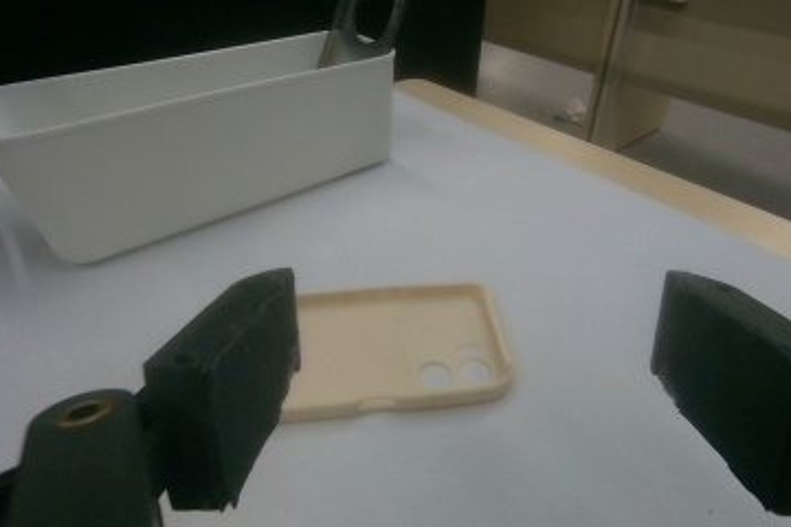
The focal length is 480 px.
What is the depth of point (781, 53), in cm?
128.5
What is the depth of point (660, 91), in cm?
157.3
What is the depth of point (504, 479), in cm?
20.5
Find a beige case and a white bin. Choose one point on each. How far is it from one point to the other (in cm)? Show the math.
Beige case: pixel (403, 345), depth: about 26.2 cm
White bin: pixel (132, 150), depth: about 29.0 cm
Gap across the image: about 20.2 cm
Depth gap = 29.0 - 26.2 = 2.8 cm
Straight-line distance = sqrt(gap across the image^2 + depth gap^2) = sqrt(20.2^2 + 2.8^2) = 20.4 cm
